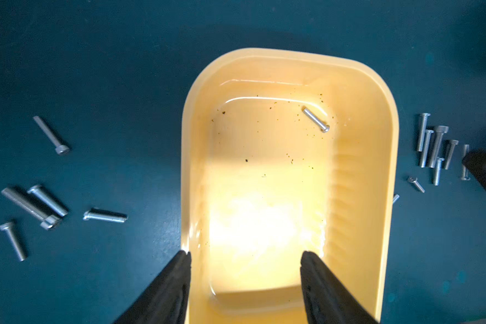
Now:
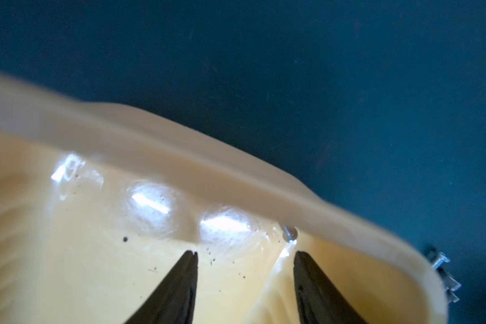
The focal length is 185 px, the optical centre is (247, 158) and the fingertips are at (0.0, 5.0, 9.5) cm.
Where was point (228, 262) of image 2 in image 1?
[300, 159]
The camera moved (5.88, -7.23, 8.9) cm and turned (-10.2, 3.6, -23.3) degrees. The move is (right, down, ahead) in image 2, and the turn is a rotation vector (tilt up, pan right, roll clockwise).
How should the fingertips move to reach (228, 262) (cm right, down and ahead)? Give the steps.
Match in image 1: (300, 159)
Lens distortion: small
Without the rotation = (300, 159) rotated by (10.2, -3.6, 23.3) degrees = (290, 145)
Parallax in y = 145 - 262 = -117 px
Pixels from centre = 145 - 158 = -13 px
Depth = (focal length * move down - pixels from centre * move ahead) / parallax = (185 * (-7.23) - (-13) * 8.9) / (-117) = (-1337.55 - (-115.7)) / (-117) = -1221.85 / (-117) = 10.4 cm
Right of the camera ≈ -1.0 cm
Down from the camera ≈ 5.5 cm
From the fingertips = (right, down, depth) - fingertips = (-1.0, 5.5, 10.4) - (0.0, 5.0, 9.5) = (-1.0, 0.5, 0.9) cm
Would closing now pinch that exact spot? maybe
